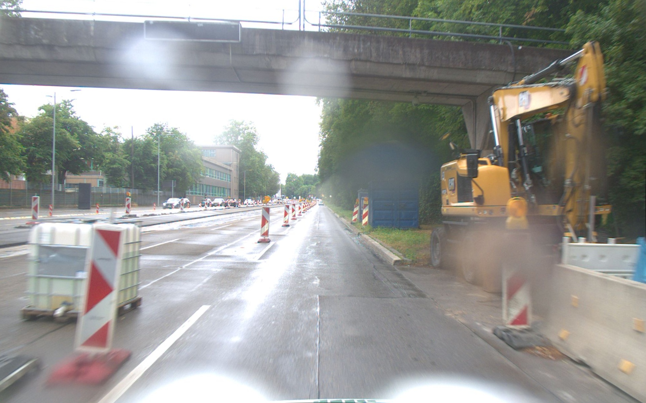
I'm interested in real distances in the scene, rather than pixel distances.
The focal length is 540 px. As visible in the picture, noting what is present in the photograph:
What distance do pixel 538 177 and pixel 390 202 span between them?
1561 centimetres

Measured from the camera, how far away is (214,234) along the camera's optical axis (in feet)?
77.2

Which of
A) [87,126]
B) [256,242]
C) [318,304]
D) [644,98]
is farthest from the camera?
[87,126]

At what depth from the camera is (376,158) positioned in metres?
41.8

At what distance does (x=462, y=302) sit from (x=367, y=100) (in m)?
10.4

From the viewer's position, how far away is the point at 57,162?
5285 cm

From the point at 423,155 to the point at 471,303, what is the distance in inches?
659

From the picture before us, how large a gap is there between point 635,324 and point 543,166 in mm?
6832

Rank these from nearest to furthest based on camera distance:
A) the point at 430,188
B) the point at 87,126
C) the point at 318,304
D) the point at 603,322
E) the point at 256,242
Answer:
the point at 603,322 < the point at 318,304 < the point at 256,242 < the point at 430,188 < the point at 87,126

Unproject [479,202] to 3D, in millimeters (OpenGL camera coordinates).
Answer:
(2861, -70, -10261)

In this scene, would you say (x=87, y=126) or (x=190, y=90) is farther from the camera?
(x=87, y=126)

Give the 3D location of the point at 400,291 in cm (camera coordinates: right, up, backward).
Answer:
(128, -158, -963)

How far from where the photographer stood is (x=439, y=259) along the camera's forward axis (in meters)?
13.4

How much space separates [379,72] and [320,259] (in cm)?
510

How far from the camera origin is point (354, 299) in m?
8.88

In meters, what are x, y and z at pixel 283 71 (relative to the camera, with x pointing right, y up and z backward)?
(-1.22, 3.29, -14.74)

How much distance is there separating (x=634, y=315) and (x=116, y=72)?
14503mm

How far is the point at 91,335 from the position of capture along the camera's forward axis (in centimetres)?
477

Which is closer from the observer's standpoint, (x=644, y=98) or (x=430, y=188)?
(x=644, y=98)

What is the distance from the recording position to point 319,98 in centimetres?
1798

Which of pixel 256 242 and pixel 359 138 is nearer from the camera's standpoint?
pixel 256 242

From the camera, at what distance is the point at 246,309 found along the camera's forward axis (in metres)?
7.76

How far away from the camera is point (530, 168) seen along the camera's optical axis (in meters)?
11.4
